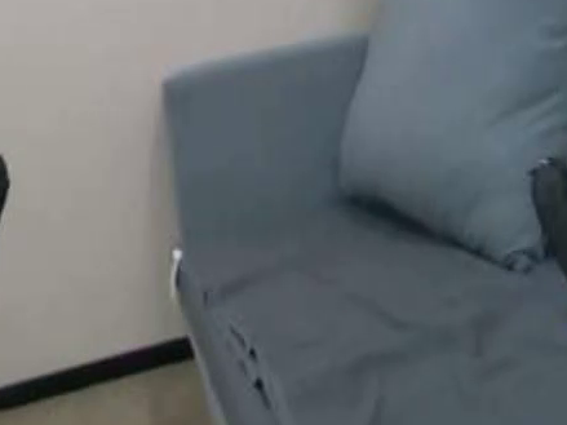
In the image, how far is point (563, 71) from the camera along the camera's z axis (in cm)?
95.2

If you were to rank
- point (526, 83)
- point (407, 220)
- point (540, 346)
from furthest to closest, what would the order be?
point (407, 220) → point (526, 83) → point (540, 346)

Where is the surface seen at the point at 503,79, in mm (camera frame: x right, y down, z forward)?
(333, -154, 998)

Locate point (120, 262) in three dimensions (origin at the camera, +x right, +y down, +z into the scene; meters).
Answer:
(-0.431, 0.099, 1.625)

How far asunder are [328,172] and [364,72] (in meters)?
0.201

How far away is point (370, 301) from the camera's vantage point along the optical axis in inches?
35.75

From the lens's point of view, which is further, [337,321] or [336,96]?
[336,96]

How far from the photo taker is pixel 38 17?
1499 mm

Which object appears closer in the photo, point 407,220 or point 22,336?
point 407,220

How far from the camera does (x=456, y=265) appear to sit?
972 mm

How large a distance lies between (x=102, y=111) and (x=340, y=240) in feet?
2.348

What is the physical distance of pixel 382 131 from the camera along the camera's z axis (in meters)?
1.276

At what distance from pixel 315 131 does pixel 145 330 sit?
0.603 meters

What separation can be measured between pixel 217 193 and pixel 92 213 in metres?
0.345

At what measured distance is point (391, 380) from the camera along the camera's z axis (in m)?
0.697

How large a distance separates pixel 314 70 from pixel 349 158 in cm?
20.1

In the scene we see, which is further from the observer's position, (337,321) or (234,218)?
(234,218)

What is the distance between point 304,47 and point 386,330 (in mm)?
831

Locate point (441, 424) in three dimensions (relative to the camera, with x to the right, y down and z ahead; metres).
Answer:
(0.146, 0.149, 0.617)

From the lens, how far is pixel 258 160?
1.523 m

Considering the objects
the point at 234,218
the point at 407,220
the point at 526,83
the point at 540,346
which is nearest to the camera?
the point at 540,346

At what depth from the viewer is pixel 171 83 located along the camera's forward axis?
4.966 ft

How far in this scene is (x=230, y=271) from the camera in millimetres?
1112
